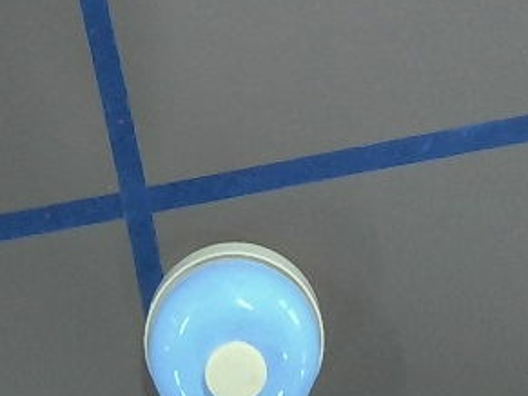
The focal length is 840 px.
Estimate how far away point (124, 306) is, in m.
0.312
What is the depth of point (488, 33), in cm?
31.0
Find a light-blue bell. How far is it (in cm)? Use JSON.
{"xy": [233, 342], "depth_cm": 27.0}
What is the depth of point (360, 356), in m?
0.313
